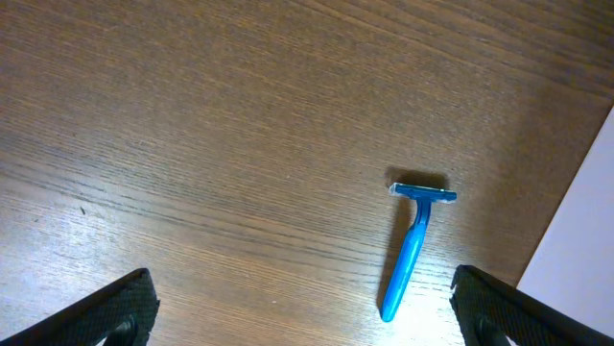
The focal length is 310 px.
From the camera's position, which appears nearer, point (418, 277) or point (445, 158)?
point (445, 158)

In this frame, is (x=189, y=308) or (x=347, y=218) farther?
(x=189, y=308)

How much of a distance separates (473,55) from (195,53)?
0.17 metres

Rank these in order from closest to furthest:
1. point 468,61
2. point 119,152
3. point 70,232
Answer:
point 468,61
point 119,152
point 70,232

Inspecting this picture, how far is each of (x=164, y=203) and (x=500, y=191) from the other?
0.23 m

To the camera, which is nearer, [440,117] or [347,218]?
[440,117]

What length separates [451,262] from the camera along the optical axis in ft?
0.76

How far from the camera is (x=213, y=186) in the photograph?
21.6cm

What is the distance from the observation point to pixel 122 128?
0.20 metres

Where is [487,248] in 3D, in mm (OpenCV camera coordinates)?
(132, 55, 227)

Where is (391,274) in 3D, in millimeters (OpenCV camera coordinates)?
(64, 76, 236)

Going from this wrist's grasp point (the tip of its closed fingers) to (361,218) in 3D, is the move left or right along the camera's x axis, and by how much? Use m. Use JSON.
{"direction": "right", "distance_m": 0.039}

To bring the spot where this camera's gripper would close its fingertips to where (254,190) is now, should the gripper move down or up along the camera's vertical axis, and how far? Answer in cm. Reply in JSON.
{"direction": "up", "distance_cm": 2.2}

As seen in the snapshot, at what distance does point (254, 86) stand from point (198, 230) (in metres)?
0.11

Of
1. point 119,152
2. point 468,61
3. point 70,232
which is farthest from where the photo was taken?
point 70,232

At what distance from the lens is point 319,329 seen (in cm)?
25.5

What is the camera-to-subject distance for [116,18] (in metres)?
0.18

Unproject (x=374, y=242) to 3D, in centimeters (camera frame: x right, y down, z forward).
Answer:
(4.9, 5.0, 22.8)

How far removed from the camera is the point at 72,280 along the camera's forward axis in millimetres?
244

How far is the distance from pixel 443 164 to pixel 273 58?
0.13 meters

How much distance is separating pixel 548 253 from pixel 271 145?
0.711ft

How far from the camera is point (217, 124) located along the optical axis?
20.2 centimetres

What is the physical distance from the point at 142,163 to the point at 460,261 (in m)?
0.24

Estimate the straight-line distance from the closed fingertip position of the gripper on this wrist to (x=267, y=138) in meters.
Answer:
0.13

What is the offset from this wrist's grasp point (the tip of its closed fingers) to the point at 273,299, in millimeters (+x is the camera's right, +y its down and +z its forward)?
(-26, 65, 151)

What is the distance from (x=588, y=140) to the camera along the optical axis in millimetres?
200

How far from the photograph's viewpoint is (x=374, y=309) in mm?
247
